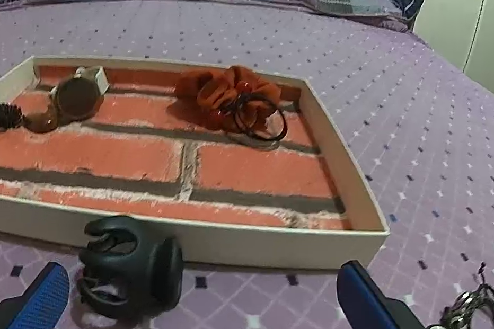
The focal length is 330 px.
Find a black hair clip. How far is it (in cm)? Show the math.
Position in the image: (127, 256)
Opposite edges: (84, 265), (182, 272)
Apparent span = √((182 − 84)² + (272 − 265)²) = 98 px
Real span ≈ 4.4 cm
Depth = focal length × real span ÷ apparent span = 330 × 4.4 ÷ 98 = 14.8 cm
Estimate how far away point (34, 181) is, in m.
0.22
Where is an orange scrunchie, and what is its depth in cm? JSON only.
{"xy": [215, 88], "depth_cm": 29.4}
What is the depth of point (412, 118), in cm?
38.3
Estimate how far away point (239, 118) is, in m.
0.30
